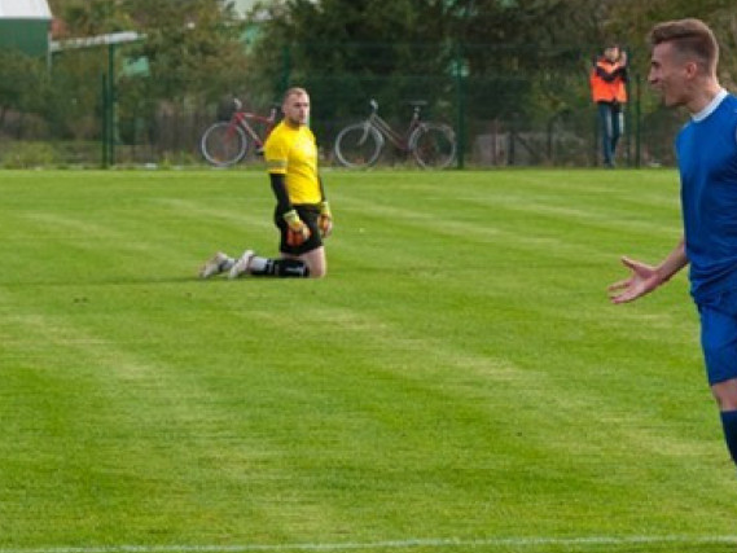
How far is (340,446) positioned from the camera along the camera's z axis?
1132 centimetres

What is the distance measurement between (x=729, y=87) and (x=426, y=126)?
7140mm

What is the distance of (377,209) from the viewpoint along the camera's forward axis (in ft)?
100

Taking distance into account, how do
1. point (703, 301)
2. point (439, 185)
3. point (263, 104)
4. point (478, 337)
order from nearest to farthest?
point (703, 301), point (478, 337), point (439, 185), point (263, 104)

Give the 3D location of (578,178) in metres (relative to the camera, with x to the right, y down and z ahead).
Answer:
(3.24, -1.52, 38.78)

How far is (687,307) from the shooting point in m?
17.6

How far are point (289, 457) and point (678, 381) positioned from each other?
3.23m

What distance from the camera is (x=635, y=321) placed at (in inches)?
655

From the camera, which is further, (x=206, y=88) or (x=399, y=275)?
(x=206, y=88)

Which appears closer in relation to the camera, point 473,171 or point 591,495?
point 591,495

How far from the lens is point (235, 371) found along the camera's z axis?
14143mm

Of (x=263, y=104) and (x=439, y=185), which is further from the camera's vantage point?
(x=263, y=104)

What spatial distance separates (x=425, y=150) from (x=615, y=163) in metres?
3.42

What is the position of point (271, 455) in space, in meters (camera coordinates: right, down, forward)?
(-0.43, 0.79, 11.06)

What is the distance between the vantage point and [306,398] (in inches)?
511

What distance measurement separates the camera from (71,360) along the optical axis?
14688 mm

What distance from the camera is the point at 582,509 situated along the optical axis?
31.8 ft

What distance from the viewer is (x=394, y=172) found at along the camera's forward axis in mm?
42067

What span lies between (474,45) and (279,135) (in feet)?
91.5

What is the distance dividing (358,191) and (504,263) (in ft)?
44.3

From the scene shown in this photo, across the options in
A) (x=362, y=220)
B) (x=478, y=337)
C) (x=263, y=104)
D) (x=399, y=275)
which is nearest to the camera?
(x=478, y=337)

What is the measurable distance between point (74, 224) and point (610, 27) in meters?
32.3

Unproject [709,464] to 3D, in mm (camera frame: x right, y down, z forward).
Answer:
(1458, 804, 10741)
